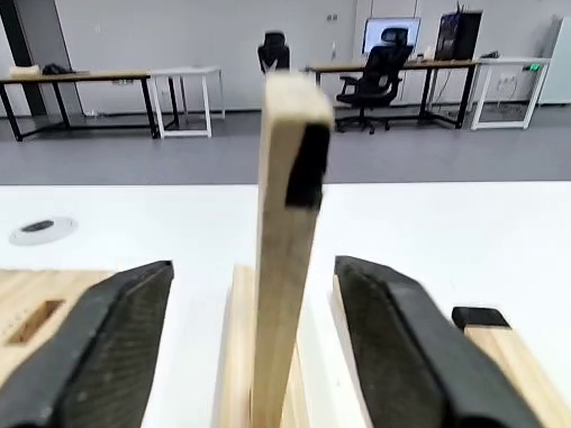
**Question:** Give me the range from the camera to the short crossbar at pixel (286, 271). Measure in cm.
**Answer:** 7.8 centimeters.

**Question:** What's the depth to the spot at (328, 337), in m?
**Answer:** 0.202 meters.

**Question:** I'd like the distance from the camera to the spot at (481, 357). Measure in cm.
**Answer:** 5.9 centimeters.

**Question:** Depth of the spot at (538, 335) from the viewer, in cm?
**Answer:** 21.5 centimeters.

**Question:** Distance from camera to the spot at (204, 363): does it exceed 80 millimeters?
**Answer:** Yes.

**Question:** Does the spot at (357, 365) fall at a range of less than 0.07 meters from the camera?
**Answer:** No.

